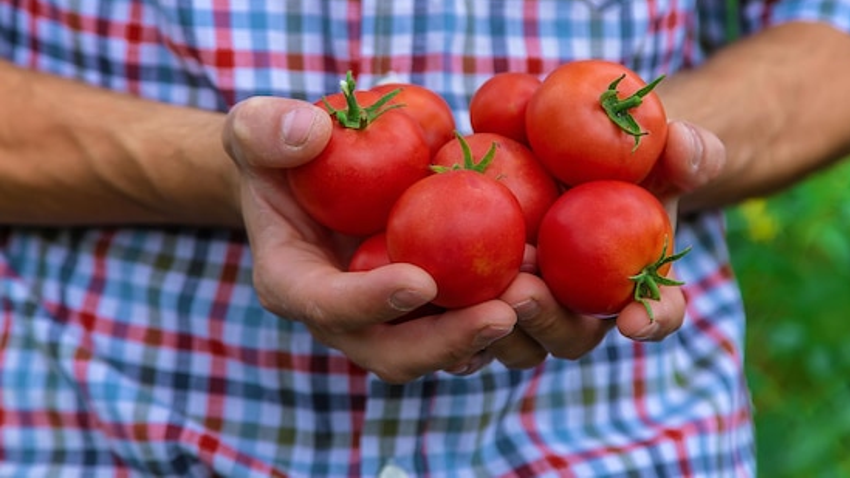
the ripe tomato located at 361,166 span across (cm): 5.7
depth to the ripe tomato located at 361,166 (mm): 871
